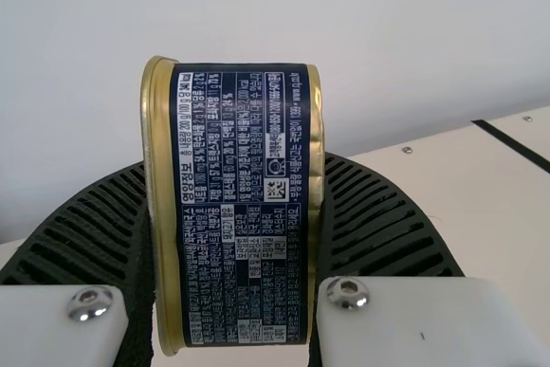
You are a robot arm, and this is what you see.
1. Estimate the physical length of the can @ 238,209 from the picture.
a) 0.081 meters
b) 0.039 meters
a
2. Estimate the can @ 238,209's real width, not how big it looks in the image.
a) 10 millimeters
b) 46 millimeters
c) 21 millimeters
b
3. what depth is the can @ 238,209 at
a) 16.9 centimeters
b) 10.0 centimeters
b
